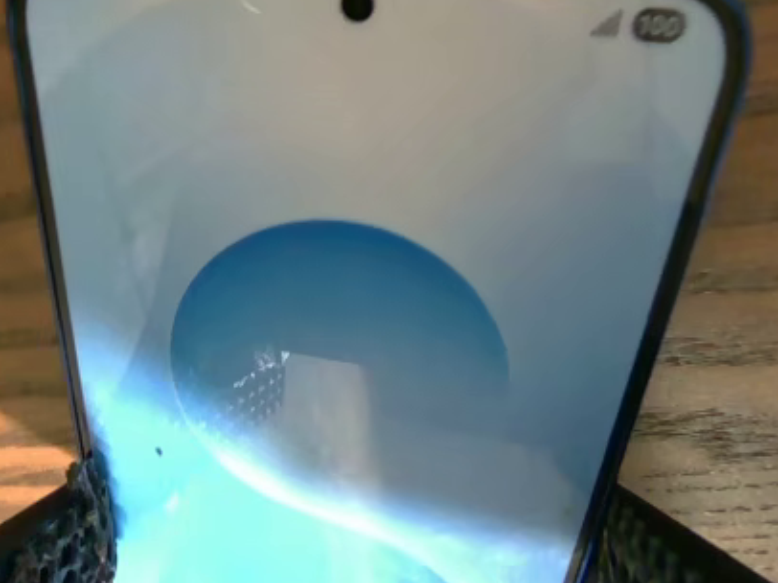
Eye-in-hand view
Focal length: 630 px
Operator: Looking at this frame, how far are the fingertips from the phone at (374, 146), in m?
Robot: 0.057m
